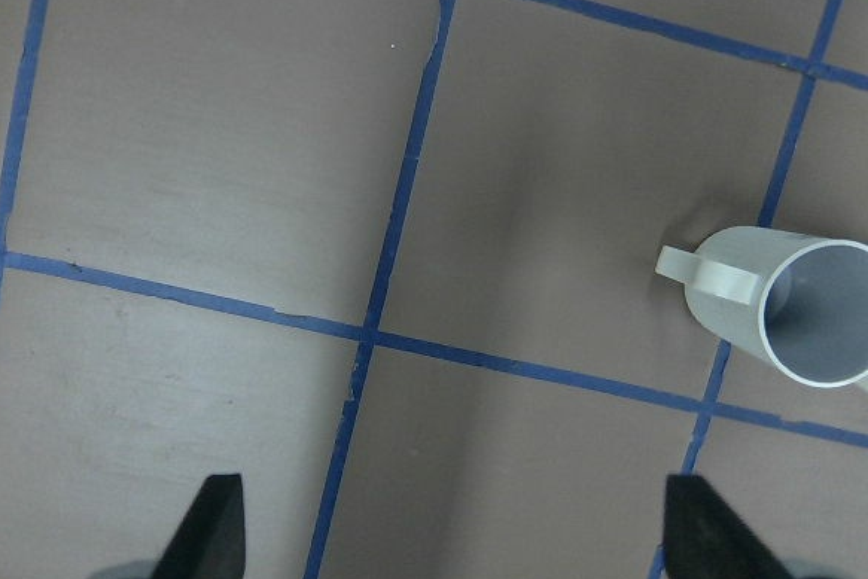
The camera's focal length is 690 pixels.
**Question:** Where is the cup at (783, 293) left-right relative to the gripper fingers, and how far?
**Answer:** right 24.9 cm

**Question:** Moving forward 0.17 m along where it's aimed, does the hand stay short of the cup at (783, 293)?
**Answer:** yes

